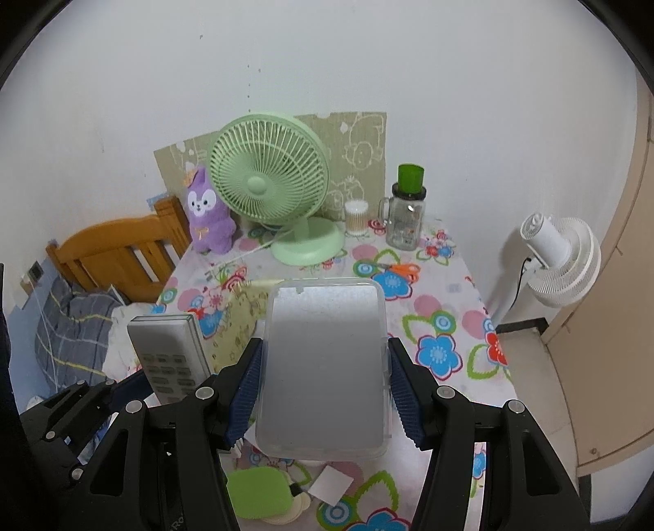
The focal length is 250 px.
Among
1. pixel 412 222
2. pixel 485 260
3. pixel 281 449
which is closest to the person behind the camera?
pixel 281 449

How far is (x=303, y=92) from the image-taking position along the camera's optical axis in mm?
431

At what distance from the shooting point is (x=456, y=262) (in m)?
0.508

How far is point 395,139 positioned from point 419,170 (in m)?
0.137

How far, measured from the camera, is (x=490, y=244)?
2.298 feet

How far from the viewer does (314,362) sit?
0.340ft

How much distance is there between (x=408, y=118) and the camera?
462 mm

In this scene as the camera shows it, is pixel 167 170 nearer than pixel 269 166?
No

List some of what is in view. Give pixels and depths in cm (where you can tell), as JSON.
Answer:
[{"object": "frosted clear plastic box", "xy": [323, 364]}, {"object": "small white square", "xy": [330, 484], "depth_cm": 22.8}]

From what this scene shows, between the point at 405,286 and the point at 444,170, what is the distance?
13.22 inches

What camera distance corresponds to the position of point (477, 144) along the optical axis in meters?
0.483

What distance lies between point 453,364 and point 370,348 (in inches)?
12.62

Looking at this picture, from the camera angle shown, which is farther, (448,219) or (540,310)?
(540,310)

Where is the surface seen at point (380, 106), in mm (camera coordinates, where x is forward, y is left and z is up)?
(449, -122, 381)

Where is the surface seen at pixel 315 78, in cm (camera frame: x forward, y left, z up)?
(40.7, 2.0, 42.6)

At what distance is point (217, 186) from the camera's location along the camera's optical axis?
1.348 ft

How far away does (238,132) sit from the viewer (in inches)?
12.47

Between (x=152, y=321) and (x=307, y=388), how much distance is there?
91 millimetres
